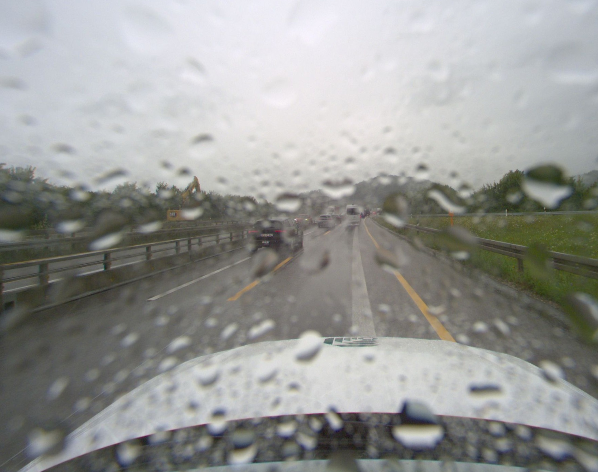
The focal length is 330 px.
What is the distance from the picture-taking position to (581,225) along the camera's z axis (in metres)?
16.4

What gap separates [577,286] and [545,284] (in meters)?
0.56

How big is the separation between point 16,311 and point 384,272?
6.98 m

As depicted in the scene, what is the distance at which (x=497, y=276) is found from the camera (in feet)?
24.2

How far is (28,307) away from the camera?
6281 millimetres

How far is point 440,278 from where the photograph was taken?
7.23 metres

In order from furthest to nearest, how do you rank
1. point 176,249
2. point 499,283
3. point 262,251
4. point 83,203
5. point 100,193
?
1. point 100,193
2. point 83,203
3. point 262,251
4. point 176,249
5. point 499,283

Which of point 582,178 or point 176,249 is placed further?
point 582,178

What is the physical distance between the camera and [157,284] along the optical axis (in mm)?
8445

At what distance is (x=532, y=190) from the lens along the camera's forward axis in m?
45.4

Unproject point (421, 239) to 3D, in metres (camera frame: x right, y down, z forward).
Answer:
(6.30, 0.17, 16.15)

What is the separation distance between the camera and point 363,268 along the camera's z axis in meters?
9.18

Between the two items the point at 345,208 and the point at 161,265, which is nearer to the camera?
the point at 161,265

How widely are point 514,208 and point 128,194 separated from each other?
63.6 meters

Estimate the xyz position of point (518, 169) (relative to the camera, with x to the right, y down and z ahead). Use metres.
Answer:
(35.53, -10.52, 48.24)

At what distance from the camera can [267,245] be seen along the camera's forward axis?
13317 mm

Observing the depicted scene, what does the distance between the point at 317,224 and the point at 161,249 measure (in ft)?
93.2

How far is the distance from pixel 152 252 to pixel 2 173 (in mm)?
41864

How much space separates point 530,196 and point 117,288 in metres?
54.1

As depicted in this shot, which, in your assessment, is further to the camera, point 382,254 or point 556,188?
point 556,188

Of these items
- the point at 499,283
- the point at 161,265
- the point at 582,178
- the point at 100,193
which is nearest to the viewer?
the point at 499,283

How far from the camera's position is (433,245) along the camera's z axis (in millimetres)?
13883

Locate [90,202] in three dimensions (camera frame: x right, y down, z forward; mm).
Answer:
(-30210, -5185, 53996)
